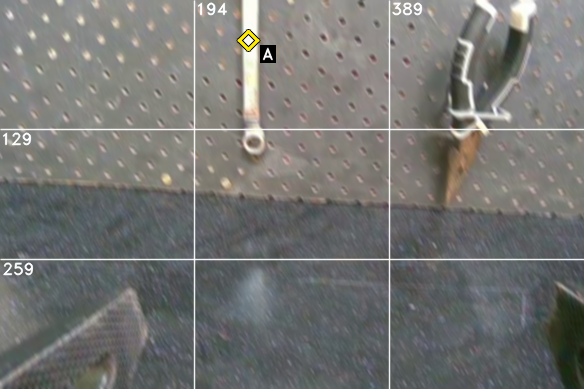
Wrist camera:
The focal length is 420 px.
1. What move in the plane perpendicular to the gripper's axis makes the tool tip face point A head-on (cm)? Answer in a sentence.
Move 8.0 centimetres to the left and 1.2 centimetres up.
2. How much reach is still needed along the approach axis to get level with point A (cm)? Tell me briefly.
24.4 centimetres in the pointing direction.
